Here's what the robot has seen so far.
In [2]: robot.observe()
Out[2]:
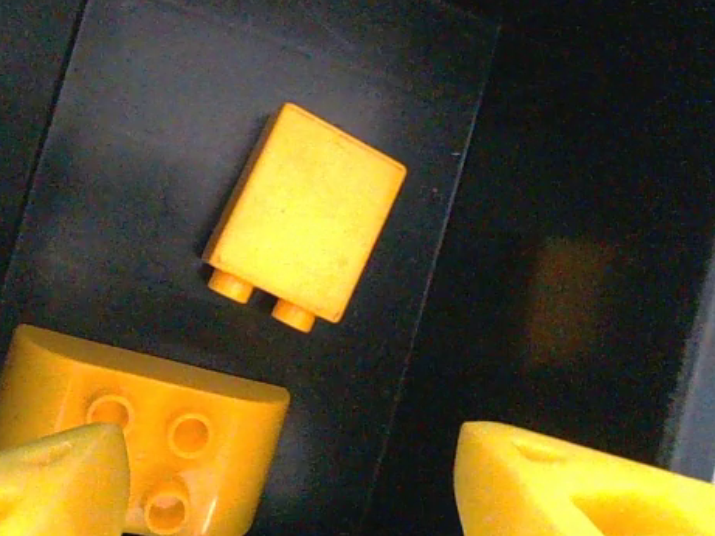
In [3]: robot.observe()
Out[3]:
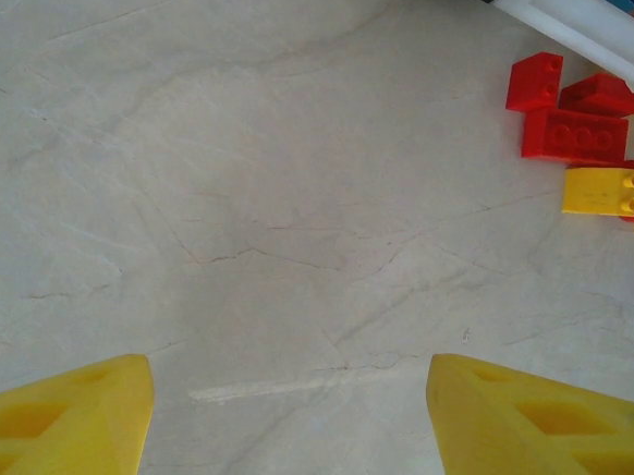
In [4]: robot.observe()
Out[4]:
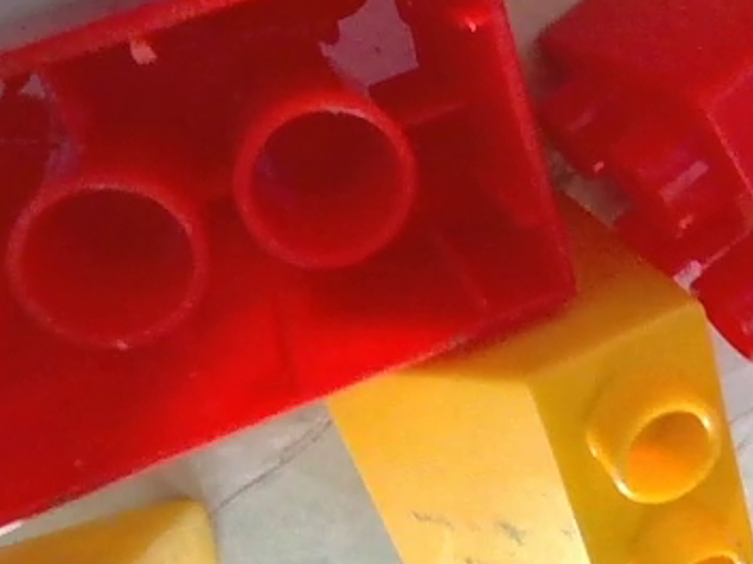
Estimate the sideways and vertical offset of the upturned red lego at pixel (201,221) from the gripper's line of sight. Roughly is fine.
left 2cm / up 5cm
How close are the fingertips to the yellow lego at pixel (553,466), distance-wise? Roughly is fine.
3cm
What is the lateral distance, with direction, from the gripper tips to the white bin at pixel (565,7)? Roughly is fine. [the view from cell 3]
right 17cm
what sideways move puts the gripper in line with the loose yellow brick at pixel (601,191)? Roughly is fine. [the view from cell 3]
right 21cm
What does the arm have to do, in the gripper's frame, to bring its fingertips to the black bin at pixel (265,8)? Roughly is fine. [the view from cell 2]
left 1cm / up 6cm / forward 8cm
